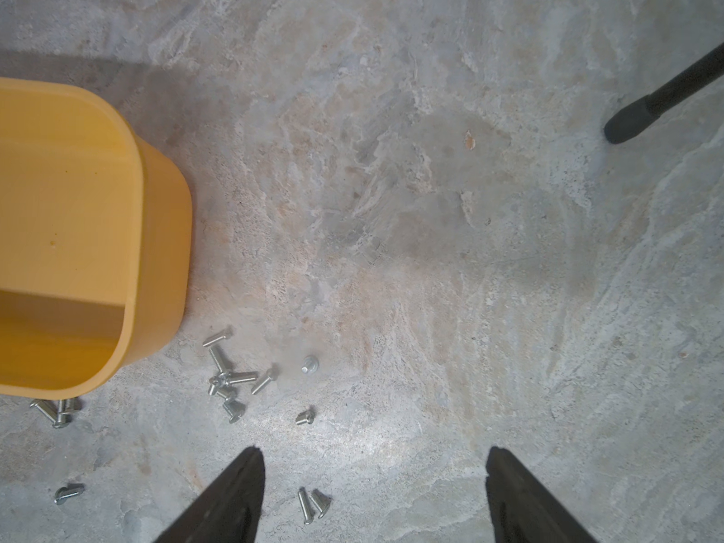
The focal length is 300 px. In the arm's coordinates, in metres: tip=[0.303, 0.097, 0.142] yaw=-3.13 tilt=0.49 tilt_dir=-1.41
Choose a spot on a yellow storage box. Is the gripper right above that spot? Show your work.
Yellow storage box: at (72, 202)
Where the gripper would land: (391, 363)
Gap right in the image ≈ -0.251 m
Gap up in the image ≈ 0.115 m
Image right, in the arm's axes = (cos(yaw), sin(yaw)) = (cos(-3.13), sin(-3.13)) = (-1.000, -0.012)
Image up, in the arm's axes = (-sin(yaw), cos(yaw)) = (0.012, -1.000)
Move = gap right × image right + gap up × image up = -0.251 × (-1.000, -0.012) + 0.115 × (0.012, -1.000) = (0.252, -0.112) m
Target = tip + move = (0.303, 0.097) + (0.252, -0.112) = (0.555, -0.015) m
Distance to move = √(0.252² + (-0.112)²) = 0.276 m
Lined up (within 0.02 m)? 0.276 ≥ 0.02, so no
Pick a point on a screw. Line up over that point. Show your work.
Screw: at (302, 492)
Where the gripper would land: (391, 363)
Gap right in the image ≈ -0.069 m
Gap up in the image ≈ -0.095 m
Image right, in the arm's axes = (cos(yaw), sin(yaw)) = (cos(-3.13), sin(-3.13)) = (-1.000, -0.012)
Image up, in the arm's axes = (-sin(yaw), cos(yaw)) = (0.012, -1.000)
Move = gap right × image right + gap up × image up = -0.069 × (-1.000, -0.012) + (-0.095) × (0.012, -1.000) = (0.068, 0.096) m
Target = tip + move = (0.303, 0.097) + (0.068, 0.096) = (0.371, 0.193) m
Distance to move = √(0.068² + 0.096²) = 0.118 m
Lined up to begin with (within 0.02 m)? 0.118 ≥ 0.02, so no
